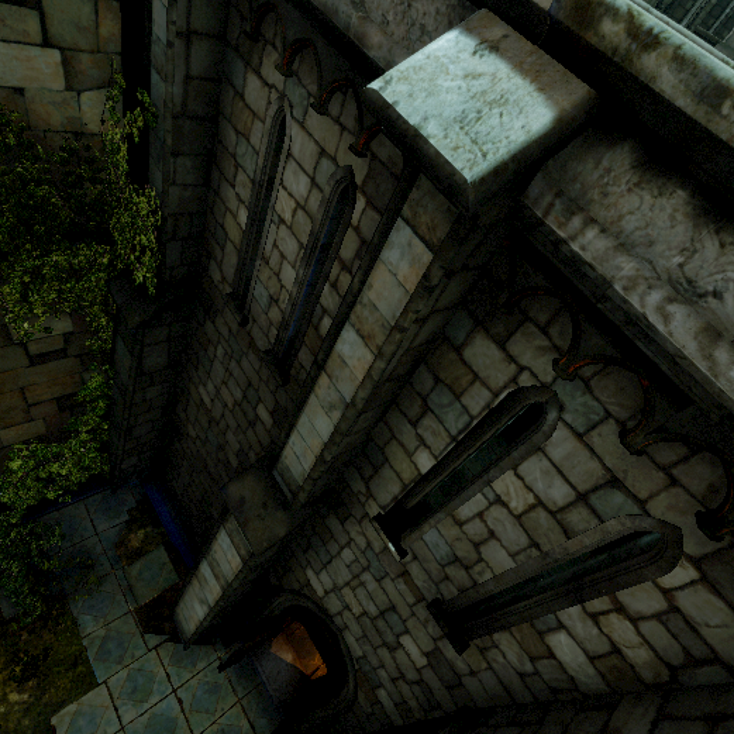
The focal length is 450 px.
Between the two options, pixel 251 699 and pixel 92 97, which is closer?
pixel 92 97

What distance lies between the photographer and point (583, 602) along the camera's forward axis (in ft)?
9.72

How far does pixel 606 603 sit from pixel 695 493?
1076 millimetres

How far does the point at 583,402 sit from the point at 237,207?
4.05 meters

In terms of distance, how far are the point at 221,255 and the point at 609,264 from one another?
469 cm

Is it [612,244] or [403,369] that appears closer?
[612,244]

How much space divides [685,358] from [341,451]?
2868mm

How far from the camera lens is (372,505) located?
4.67 metres

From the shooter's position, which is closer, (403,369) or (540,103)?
(540,103)

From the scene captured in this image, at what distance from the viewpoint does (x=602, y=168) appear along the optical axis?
1.93m

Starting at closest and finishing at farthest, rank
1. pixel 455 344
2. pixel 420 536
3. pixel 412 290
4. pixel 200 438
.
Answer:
pixel 412 290 → pixel 455 344 → pixel 420 536 → pixel 200 438

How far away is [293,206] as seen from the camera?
13.7 feet

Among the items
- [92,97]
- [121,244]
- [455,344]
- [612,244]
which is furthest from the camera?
[121,244]

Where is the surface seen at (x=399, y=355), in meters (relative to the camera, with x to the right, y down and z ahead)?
(0.23, -0.08, 3.06)

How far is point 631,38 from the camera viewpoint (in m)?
1.59

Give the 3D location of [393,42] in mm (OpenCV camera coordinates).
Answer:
(162, -1852, 2551)

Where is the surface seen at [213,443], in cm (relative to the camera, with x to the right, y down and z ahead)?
(-242, 121, 742)

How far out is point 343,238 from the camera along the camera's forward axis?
12.3ft

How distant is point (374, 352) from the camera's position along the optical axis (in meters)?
3.16

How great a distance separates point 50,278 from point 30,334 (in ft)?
3.61

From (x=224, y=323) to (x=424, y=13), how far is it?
14.8 ft

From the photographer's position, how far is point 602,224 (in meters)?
2.00

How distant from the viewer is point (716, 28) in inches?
831
